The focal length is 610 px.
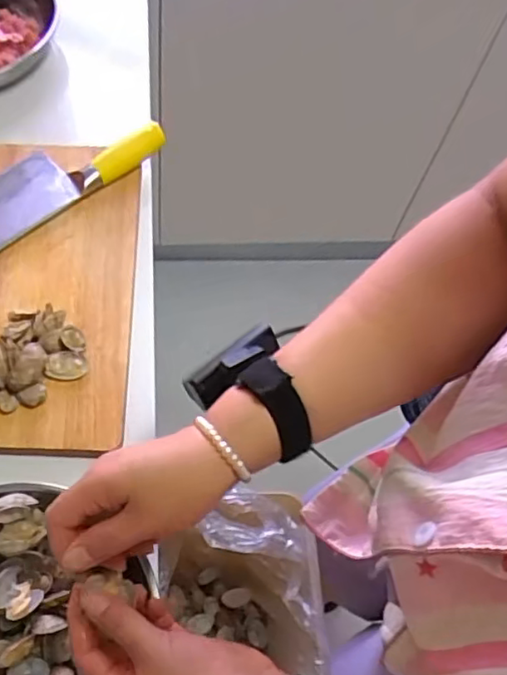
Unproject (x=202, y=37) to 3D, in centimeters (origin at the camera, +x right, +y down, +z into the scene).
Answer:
(-9.7, -46.5, 111.0)

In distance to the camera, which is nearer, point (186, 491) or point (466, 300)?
point (186, 491)

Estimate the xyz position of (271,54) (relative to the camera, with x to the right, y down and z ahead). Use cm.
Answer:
(1.3, -45.4, 116.7)

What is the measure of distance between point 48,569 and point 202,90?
0.922 m

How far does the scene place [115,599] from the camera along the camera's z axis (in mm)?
353

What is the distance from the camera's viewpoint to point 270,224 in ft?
5.075

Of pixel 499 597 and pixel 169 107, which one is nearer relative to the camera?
pixel 499 597

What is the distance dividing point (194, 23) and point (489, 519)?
1.005m

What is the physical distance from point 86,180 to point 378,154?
93.8cm

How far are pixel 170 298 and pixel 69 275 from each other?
3.980 feet

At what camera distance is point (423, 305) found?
1.286ft

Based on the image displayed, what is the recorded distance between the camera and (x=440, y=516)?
332mm

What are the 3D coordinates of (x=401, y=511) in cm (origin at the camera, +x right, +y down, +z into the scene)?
(8.5, 10.5, 36.6)

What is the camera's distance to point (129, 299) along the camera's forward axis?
600 millimetres

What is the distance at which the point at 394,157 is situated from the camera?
148.8 cm

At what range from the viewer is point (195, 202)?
1.401m

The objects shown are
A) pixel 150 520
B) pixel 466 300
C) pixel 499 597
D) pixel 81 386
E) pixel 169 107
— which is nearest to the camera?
pixel 499 597

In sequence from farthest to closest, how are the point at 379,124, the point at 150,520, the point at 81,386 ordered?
the point at 379,124
the point at 81,386
the point at 150,520

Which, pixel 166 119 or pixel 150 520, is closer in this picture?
pixel 150 520

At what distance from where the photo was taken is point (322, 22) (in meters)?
1.162

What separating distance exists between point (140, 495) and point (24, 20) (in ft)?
2.261

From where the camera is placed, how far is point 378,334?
15.43 inches

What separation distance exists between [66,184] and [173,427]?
1.279 metres
